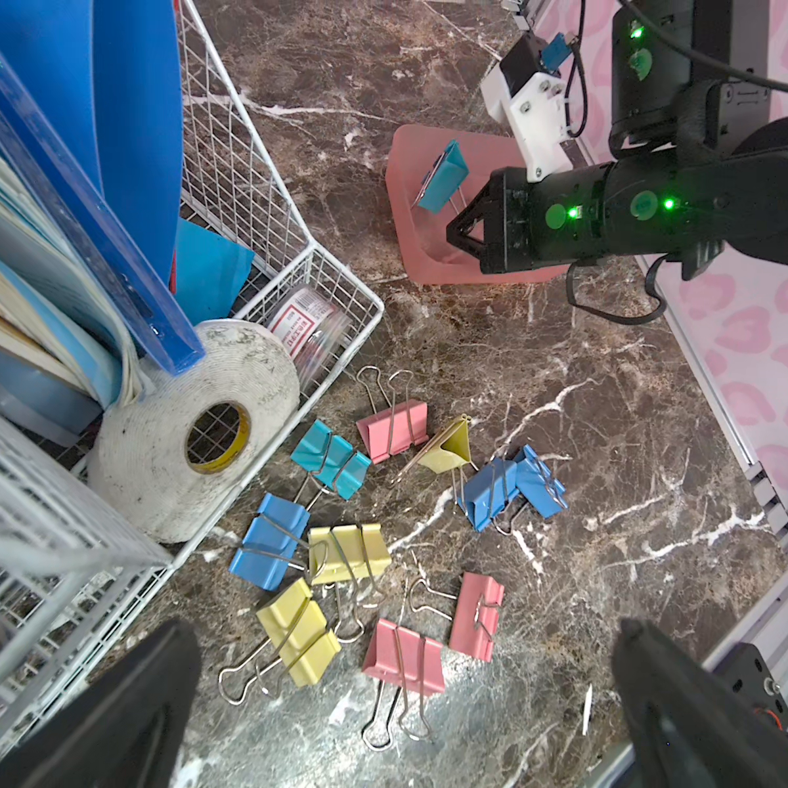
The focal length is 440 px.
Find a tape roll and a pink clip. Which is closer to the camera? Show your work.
Tape roll: at (164, 490), depth ≈ 22.3 cm
Pink clip: at (396, 644), depth ≈ 29.7 cm
Depths: 22.3 < 29.7
Closer: tape roll
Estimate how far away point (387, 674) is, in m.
0.287
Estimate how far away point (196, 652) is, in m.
0.095
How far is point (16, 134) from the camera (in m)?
0.129
